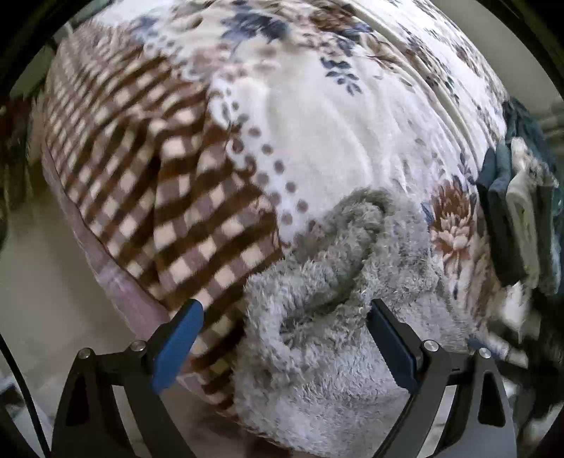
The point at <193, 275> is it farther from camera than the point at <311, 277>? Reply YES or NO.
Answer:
YES
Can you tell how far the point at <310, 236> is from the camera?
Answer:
6.6 inches
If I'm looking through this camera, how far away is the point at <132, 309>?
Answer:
5.7 inches
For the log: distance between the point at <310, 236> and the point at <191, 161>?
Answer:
4.5 inches
